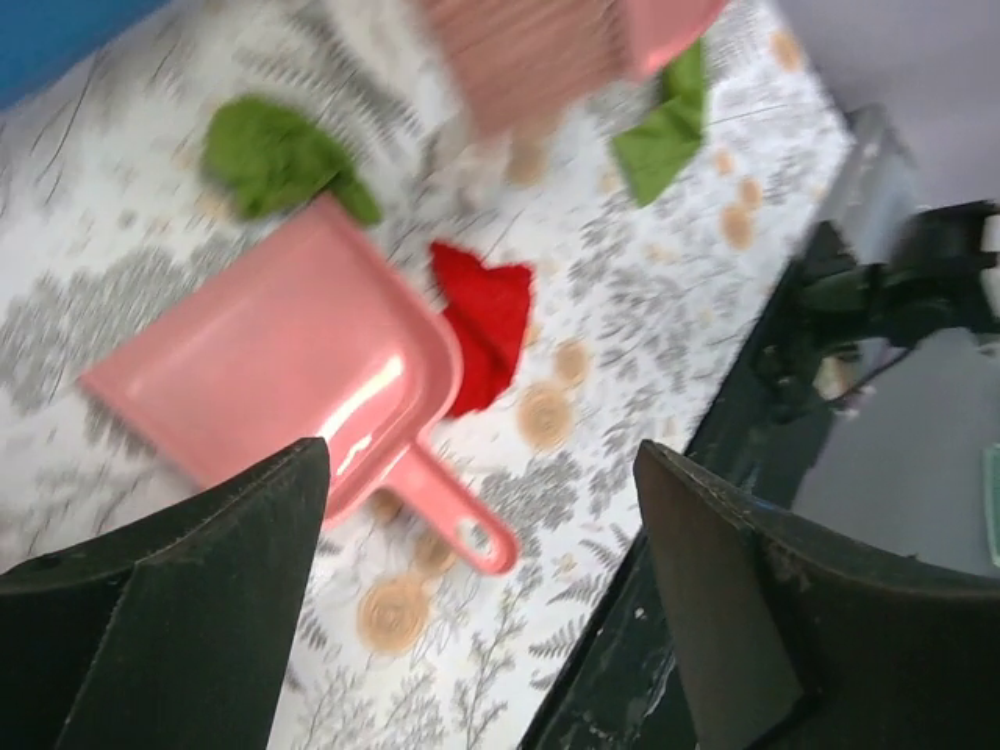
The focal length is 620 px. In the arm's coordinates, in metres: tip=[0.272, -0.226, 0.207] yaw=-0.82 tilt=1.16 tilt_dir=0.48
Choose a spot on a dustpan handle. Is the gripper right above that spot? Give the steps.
Dustpan handle: pixel (417, 477)
Going straight down, the gripper lands at: (290, 479)
Gap right in the image ≈ 0.055 m
Gap up in the image ≈ 0.002 m
Image right, in the arm's axes = (cos(yaw), sin(yaw)) = (cos(-0.82), sin(-0.82)) = (0.682, -0.731)
Image up, in the arm's axes = (-sin(yaw), cos(yaw)) = (0.731, 0.682)
Move = gap right × image right + gap up × image up = 0.055 × (0.682, -0.731) + 0.002 × (0.731, 0.682) = (0.039, -0.039) m
Target = tip + move = (0.272, -0.226) + (0.039, -0.039) = (0.311, -0.265) m
Distance to move = √(0.039² + (-0.039)²) = 0.055 m
Lined up (within 0.02 m)? 0.055 ≥ 0.02, so no
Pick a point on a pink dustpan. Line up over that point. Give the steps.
Pink dustpan: pixel (307, 339)
Going straight down, the gripper lands at: (290, 479)
Gap right in the image ≈ 0.002 m
Gap up in the image ≈ 0.071 m
Image right, in the arm's axes = (cos(yaw), sin(yaw)) = (cos(-0.82), sin(-0.82)) = (0.682, -0.731)
Image up, in the arm's axes = (-sin(yaw), cos(yaw)) = (0.731, 0.682)
Move = gap right × image right + gap up × image up = 0.002 × (0.682, -0.731) + 0.071 × (0.731, 0.682) = (0.053, 0.047) m
Target = tip + move = (0.272, -0.226) + (0.053, 0.047) = (0.325, -0.179) m
Distance to move = √(0.053² + 0.047²) = 0.071 m
Lined up before the move (within 0.02 m)? 0.071 ≥ 0.02, so no
